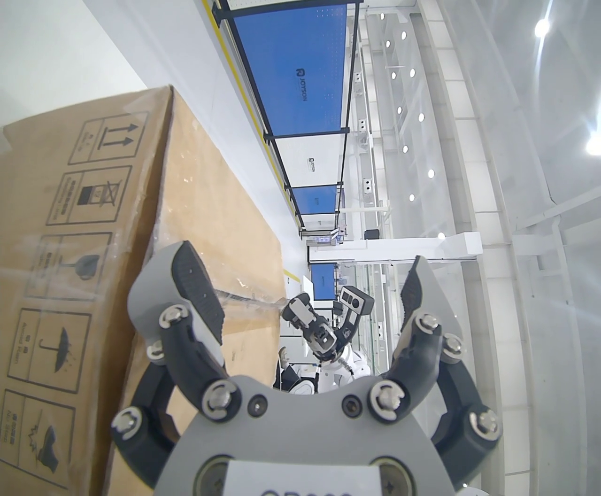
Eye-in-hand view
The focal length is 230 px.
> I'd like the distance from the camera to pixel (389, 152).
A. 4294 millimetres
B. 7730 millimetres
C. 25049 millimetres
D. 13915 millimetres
B.
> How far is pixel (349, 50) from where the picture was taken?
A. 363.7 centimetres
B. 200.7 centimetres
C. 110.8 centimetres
B.
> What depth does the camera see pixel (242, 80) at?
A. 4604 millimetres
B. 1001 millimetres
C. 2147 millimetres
C.
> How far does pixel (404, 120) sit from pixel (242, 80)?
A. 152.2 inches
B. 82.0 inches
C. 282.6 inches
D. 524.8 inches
C.
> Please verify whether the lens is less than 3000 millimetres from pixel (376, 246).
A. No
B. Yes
A.
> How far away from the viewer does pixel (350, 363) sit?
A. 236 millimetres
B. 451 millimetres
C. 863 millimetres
B.
